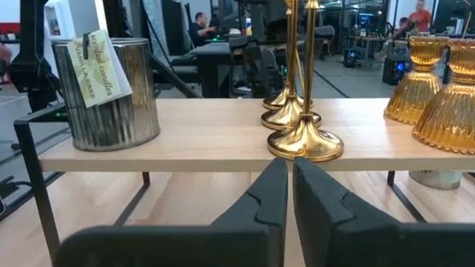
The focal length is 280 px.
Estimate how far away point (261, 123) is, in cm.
30.7
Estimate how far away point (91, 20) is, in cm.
471.1
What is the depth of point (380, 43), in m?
5.404
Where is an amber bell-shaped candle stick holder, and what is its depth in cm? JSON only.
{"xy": [457, 124], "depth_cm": 23.7}
